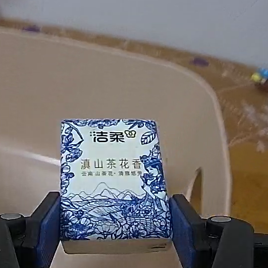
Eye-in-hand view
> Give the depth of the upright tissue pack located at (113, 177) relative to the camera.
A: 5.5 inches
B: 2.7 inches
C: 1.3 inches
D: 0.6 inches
A
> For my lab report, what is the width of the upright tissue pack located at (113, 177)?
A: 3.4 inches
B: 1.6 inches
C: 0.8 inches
B
